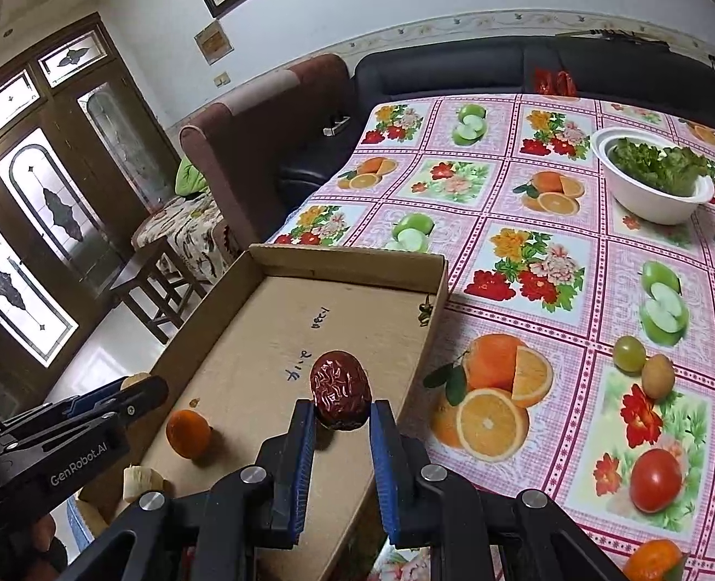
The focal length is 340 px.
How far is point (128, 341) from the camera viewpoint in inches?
77.00

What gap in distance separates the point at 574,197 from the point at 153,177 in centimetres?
336.2

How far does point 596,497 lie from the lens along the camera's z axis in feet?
0.404

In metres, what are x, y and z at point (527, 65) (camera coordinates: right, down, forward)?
(0.667, -0.891, 0.977)

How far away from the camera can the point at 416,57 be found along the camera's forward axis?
4.110 ft

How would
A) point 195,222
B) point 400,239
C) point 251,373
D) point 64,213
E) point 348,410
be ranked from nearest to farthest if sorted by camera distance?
1. point 348,410
2. point 251,373
3. point 400,239
4. point 195,222
5. point 64,213

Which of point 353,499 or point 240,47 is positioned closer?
point 353,499

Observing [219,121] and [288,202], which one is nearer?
[219,121]

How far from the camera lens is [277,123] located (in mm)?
1313

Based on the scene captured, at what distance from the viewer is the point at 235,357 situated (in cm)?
27.5

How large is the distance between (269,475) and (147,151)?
343.5 centimetres

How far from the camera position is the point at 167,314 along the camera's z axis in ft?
5.019

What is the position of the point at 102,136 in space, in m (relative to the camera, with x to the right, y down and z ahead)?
(-2.187, -1.434, 2.106)

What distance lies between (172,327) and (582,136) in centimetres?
202.0

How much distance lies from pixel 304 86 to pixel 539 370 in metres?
1.601

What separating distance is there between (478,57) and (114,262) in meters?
3.079

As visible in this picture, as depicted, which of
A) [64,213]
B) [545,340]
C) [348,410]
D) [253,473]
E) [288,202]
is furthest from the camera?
[64,213]

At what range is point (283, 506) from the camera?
2.57 inches

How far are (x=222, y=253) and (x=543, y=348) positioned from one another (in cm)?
160.4

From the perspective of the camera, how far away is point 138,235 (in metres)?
2.118

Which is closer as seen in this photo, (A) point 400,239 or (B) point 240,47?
(A) point 400,239

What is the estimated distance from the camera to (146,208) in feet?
8.685

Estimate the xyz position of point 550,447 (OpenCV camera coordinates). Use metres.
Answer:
(0.113, 0.086, 0.155)
